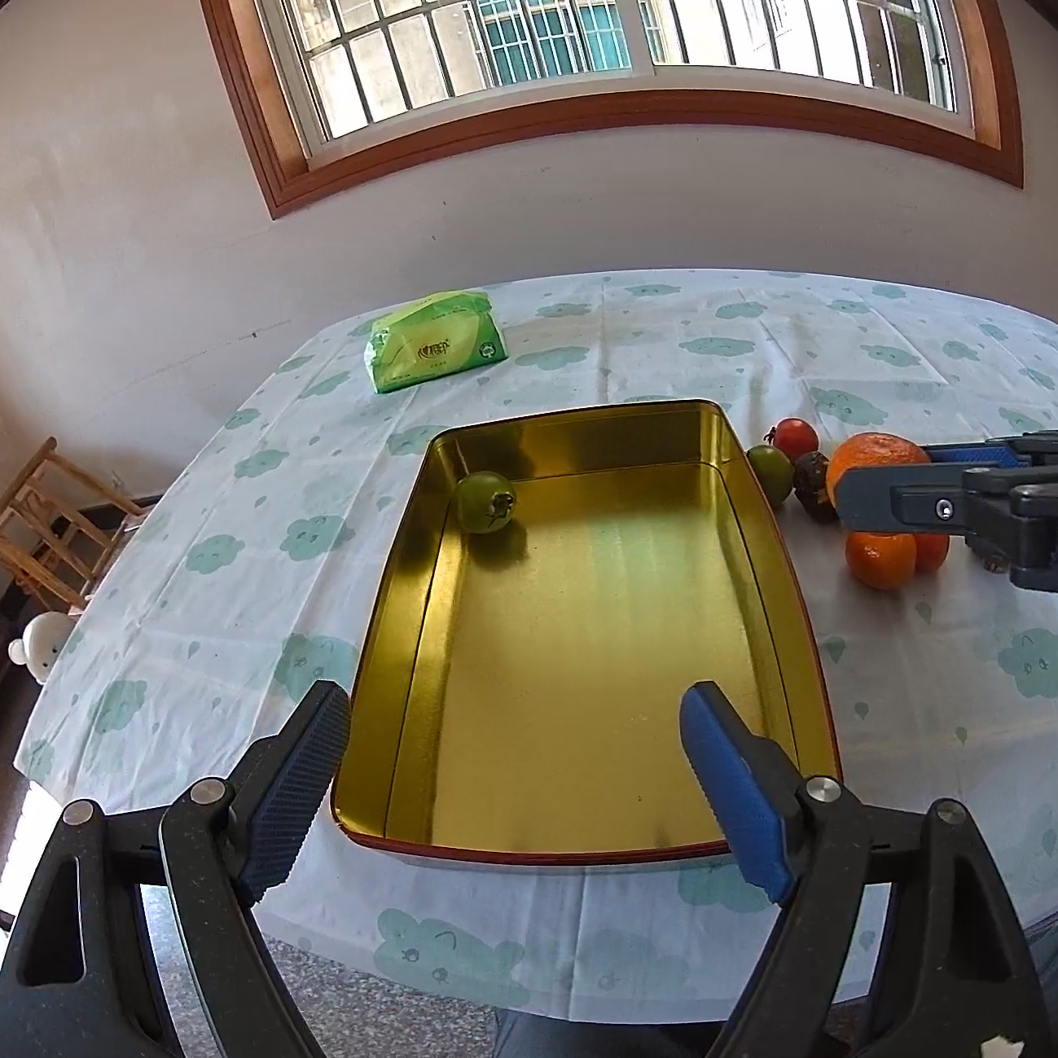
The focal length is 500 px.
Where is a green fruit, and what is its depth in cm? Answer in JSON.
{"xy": [484, 498], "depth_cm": 27.9}
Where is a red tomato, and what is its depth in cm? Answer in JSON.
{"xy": [796, 439], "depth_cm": 27.3}
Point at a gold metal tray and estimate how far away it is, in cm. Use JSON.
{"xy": [529, 660], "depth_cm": 23.7}
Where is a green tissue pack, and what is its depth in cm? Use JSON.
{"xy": [434, 336], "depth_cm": 44.3}
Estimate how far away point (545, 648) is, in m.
0.240
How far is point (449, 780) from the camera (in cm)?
20.3
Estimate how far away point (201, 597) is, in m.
0.324
